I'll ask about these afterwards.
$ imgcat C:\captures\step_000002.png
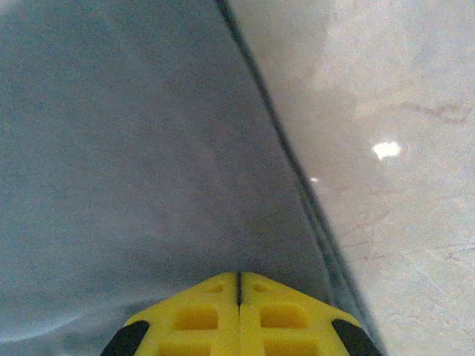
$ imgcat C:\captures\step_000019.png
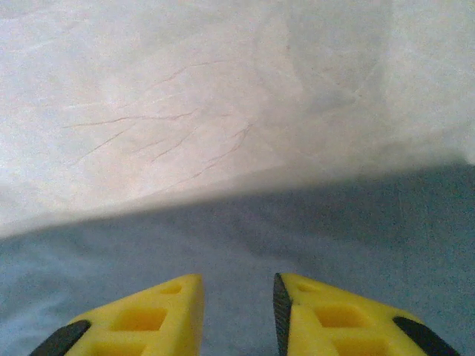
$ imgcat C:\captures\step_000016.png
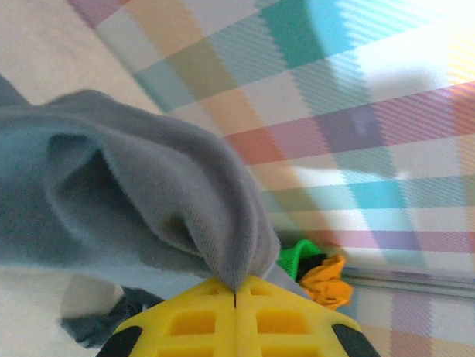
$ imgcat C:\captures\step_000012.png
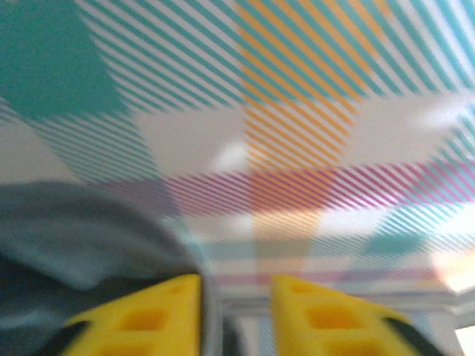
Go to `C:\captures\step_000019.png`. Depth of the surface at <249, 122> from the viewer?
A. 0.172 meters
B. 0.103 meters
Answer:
B. 0.103 meters
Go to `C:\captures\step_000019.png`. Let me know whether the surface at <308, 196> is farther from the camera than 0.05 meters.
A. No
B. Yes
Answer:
B. Yes
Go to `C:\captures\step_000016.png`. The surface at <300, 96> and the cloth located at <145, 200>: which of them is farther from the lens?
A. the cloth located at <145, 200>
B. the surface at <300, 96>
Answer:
B. the surface at <300, 96>
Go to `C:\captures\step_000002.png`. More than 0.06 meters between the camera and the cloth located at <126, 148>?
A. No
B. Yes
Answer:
B. Yes
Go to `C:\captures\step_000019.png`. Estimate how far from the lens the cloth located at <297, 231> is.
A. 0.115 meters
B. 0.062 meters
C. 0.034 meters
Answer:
A. 0.115 meters
